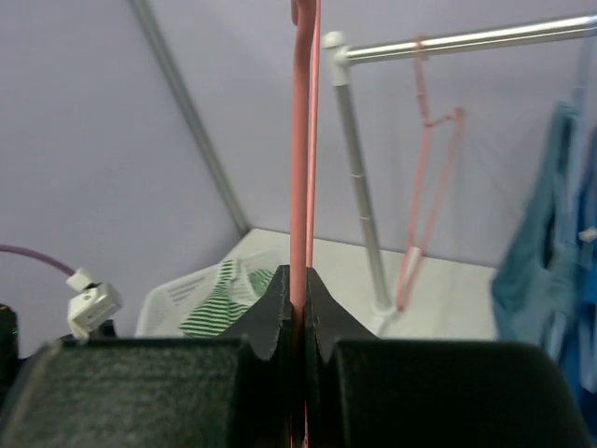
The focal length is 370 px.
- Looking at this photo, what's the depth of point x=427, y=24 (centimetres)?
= 55.0
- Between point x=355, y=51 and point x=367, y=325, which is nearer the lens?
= point x=355, y=51
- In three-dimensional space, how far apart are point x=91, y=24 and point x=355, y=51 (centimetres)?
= 61.9
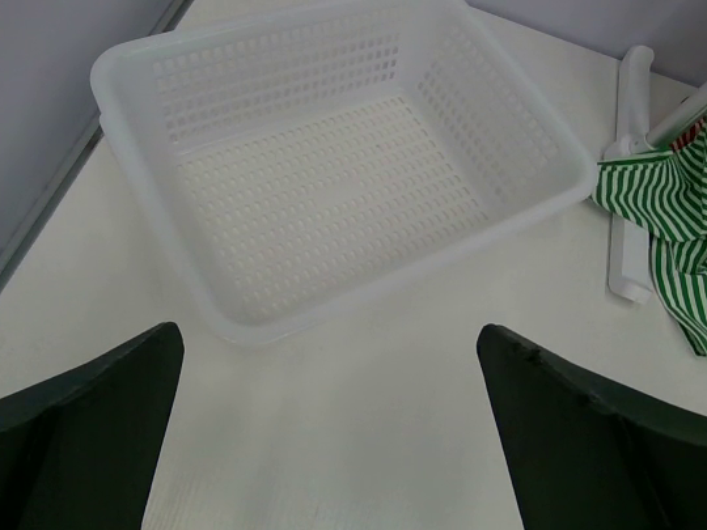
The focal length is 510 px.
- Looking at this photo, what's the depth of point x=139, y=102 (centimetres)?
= 40.4
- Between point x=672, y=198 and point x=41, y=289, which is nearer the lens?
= point x=41, y=289
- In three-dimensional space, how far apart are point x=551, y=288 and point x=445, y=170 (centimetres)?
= 15.7
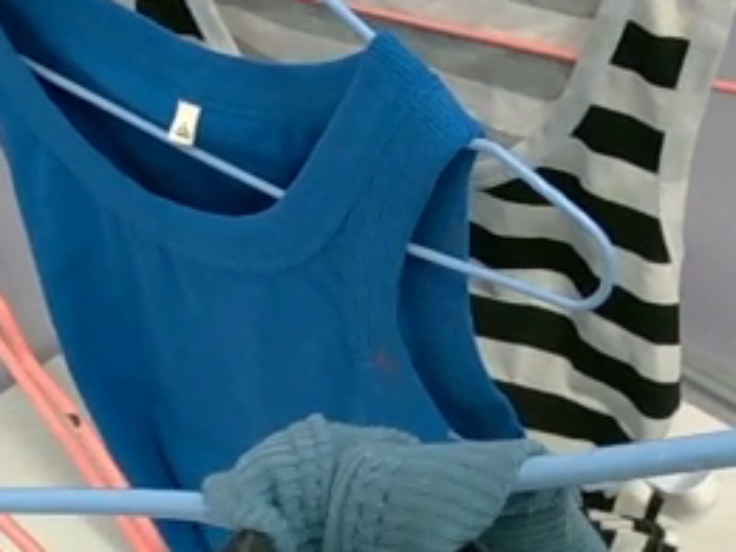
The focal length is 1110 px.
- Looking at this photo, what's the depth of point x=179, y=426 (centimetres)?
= 56.4
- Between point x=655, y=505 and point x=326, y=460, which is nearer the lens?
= point x=326, y=460
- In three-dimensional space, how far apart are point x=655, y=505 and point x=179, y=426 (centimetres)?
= 29.2
